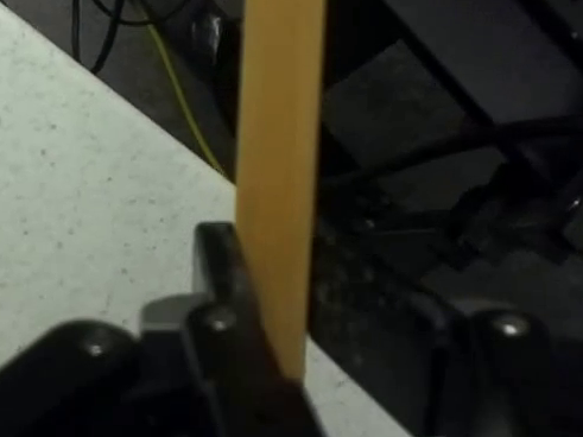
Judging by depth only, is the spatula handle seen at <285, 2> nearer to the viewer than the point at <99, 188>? yep
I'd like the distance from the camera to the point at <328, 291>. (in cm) 16.1 centimeters
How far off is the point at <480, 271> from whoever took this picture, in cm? 48.2 centimeters
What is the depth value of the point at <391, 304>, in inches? 5.4 inches
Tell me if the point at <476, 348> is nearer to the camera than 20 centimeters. yep
